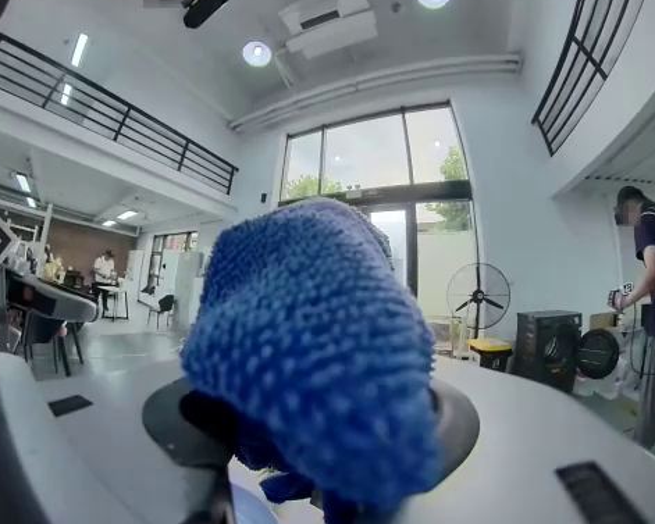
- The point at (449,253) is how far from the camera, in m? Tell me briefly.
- The depth of the point at (449,253) is 2.957m.
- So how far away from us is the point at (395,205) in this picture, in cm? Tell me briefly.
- The distance between the lens and the point at (395,205) is 331.3cm.
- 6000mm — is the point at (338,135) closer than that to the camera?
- Yes
